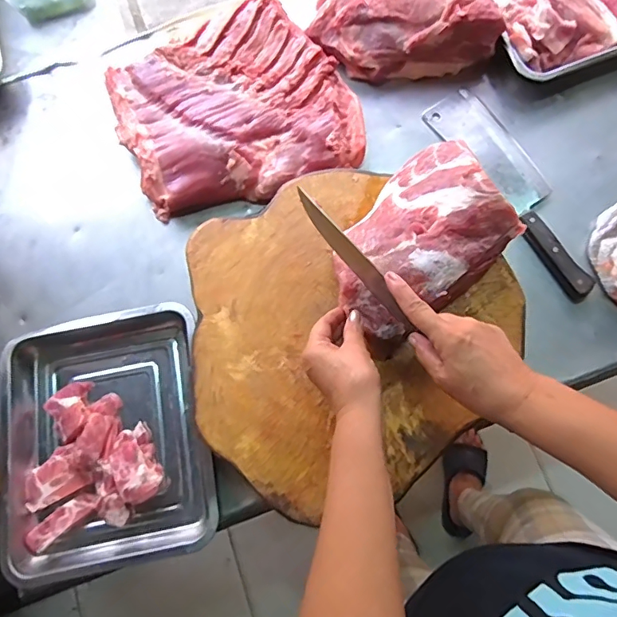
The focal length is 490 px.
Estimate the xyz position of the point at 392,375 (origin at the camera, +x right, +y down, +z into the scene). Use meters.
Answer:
(0.097, 0.077, 0.563)

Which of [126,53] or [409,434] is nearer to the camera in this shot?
[409,434]

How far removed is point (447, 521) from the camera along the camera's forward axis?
120.7 cm

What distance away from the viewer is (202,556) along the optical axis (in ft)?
4.02

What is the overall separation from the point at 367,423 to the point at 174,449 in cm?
33.6

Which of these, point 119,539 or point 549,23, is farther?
point 549,23

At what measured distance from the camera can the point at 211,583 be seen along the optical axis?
1218 mm

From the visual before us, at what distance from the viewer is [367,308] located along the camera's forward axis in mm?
523

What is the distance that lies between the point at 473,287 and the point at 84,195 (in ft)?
1.92

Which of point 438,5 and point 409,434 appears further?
point 438,5

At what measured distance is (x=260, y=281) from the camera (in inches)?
23.87

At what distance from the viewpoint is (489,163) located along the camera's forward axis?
714 millimetres

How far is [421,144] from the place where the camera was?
0.74 meters

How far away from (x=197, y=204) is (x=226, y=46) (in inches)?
9.91

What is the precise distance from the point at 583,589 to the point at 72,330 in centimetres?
63.4

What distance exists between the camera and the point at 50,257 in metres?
0.72

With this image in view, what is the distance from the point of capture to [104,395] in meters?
0.67

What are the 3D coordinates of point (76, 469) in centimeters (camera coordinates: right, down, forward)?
(-29.3, 20.3, 63.3)

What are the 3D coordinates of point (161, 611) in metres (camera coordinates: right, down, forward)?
(-0.352, 0.724, 1.216)

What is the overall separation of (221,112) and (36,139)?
12.49 inches

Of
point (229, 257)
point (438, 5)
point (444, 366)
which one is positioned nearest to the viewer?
point (444, 366)

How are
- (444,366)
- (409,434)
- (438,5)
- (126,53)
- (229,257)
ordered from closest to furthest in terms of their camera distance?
1. (444,366)
2. (409,434)
3. (229,257)
4. (438,5)
5. (126,53)

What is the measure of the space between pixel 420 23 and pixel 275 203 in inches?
14.41
